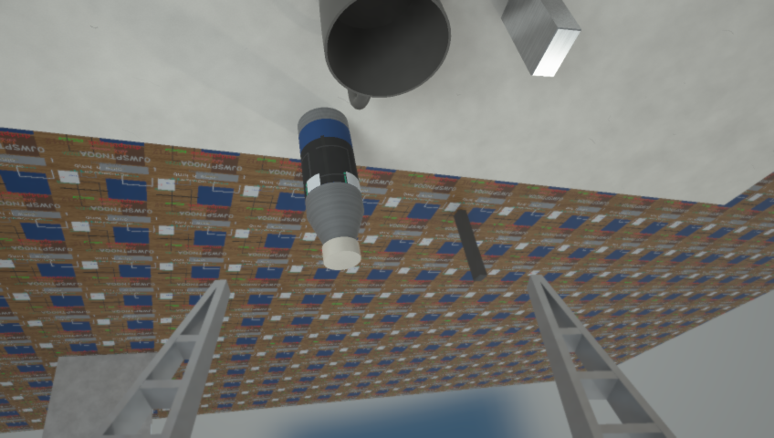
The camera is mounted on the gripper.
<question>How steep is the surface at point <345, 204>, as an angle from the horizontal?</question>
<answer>approximately 69°</answer>
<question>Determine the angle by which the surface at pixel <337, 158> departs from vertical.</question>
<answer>approximately 0°</answer>
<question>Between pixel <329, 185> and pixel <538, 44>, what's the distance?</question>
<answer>approximately 19.0 cm</answer>
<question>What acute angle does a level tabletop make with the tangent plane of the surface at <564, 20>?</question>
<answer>approximately 90°</answer>
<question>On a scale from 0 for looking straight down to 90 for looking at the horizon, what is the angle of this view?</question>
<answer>approximately 57°</answer>
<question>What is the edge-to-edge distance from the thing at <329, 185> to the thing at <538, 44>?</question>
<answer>approximately 16.1 cm</answer>
